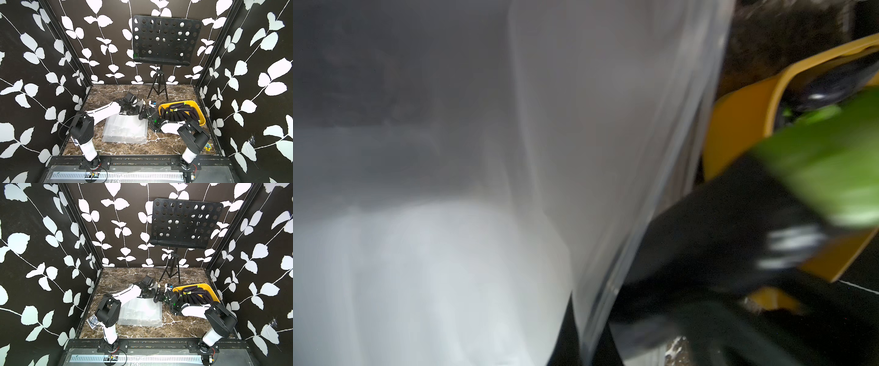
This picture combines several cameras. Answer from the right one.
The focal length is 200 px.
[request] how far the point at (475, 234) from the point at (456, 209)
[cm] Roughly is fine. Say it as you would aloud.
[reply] two centimetres
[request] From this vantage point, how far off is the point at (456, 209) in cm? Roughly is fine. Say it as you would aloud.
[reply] fourteen centimetres
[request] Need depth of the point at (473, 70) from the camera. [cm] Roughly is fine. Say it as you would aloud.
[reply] fourteen centimetres
